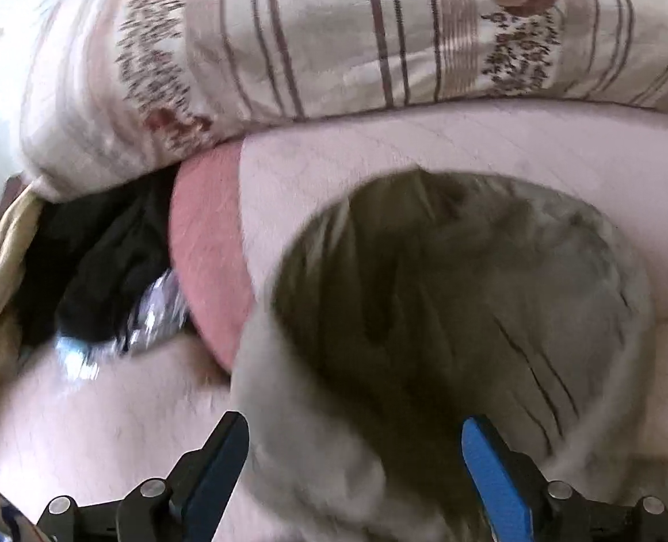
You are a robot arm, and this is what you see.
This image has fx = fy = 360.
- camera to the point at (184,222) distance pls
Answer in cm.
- It's 31.4 centimetres away.
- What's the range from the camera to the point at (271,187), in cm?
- Roughly 27.7 centimetres.
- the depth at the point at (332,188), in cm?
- 26.6 centimetres or so.
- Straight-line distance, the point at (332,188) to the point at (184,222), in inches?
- Around 5.8 inches, point to point.
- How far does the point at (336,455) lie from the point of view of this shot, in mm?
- 142 millimetres from the camera.
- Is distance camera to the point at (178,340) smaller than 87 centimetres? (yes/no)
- Yes.
